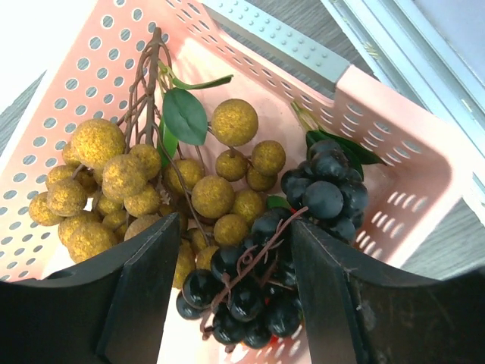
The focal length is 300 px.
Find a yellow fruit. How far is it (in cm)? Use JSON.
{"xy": [235, 117], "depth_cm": 16.3}
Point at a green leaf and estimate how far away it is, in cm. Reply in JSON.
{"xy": [184, 113], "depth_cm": 18.0}
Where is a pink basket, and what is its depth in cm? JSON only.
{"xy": [413, 191], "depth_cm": 14.2}
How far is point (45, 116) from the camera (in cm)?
18.7
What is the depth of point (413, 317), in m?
0.05
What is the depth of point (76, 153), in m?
0.15
